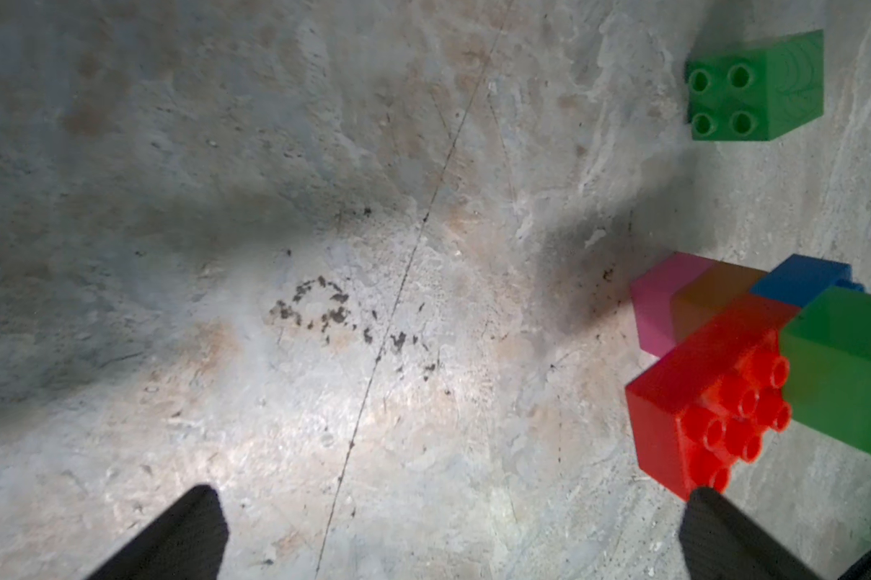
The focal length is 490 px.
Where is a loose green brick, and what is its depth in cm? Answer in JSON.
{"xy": [753, 85], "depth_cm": 18.0}
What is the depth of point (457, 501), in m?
0.18
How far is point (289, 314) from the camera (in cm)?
13.7
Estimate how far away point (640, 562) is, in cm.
23.6
